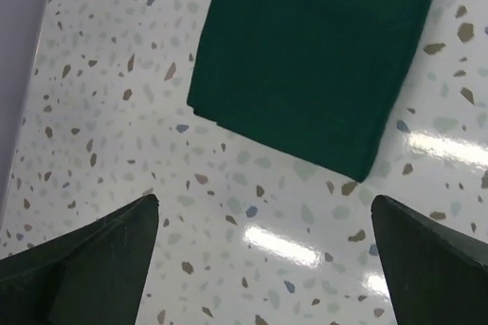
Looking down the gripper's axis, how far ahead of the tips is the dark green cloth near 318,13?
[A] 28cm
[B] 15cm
A
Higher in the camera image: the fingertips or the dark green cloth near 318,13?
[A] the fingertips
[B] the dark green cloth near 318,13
B
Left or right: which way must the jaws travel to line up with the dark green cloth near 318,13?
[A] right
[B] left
A
